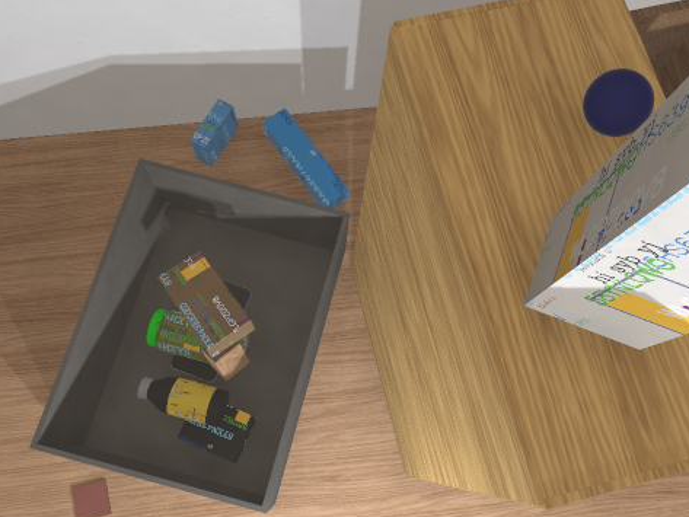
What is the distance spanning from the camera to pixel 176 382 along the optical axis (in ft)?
3.027

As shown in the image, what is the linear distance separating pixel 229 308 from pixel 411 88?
50.8 cm

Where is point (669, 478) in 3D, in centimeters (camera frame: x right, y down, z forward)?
(48.6, 32.9, 97.9)

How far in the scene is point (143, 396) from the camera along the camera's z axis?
3.043 ft

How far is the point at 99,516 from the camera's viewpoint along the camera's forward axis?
932 mm

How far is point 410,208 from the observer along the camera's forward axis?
1.756 ft

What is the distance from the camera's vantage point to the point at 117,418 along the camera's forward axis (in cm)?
97.3

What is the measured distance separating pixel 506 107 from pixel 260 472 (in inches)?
27.44

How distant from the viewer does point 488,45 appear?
463 mm

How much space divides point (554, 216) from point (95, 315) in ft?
2.172

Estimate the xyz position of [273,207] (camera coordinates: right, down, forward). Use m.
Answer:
(-0.102, -0.072, 0.940)

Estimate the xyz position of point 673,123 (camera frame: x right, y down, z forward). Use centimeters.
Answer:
(13.3, -5.5, 26.7)

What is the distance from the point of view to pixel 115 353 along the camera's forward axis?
39.16 inches

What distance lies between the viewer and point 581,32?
0.469 meters

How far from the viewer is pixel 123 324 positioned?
994mm
